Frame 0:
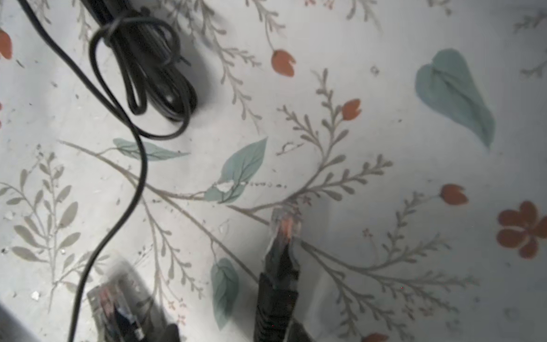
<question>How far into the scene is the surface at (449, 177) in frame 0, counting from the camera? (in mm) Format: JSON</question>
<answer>{"answer_mm": 112}</answer>
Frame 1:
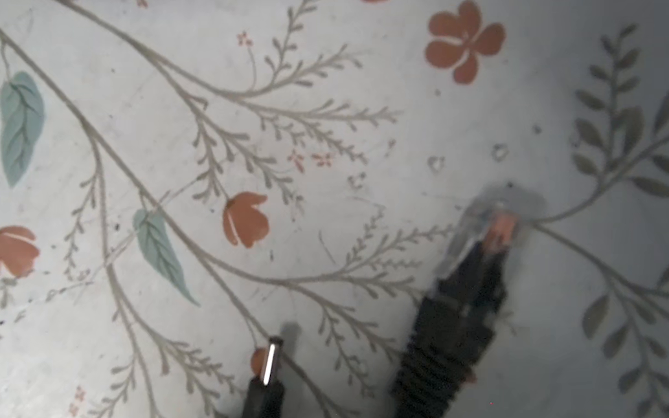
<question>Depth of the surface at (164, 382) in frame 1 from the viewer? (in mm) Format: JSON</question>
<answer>{"answer_mm": 93}</answer>
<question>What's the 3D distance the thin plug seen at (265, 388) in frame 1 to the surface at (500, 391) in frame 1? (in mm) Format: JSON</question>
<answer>{"answer_mm": 54}</answer>
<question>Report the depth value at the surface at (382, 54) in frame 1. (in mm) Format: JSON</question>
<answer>{"answer_mm": 102}</answer>
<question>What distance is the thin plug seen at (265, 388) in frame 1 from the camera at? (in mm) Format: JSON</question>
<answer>{"answer_mm": 94}</answer>
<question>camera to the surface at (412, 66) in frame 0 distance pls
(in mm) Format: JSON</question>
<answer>{"answer_mm": 111}</answer>
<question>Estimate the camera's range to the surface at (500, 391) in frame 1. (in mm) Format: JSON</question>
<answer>{"answer_mm": 106}</answer>
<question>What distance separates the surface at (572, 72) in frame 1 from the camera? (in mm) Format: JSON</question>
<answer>{"answer_mm": 109}</answer>
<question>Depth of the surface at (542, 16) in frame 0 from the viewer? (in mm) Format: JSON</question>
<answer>{"answer_mm": 111}</answer>
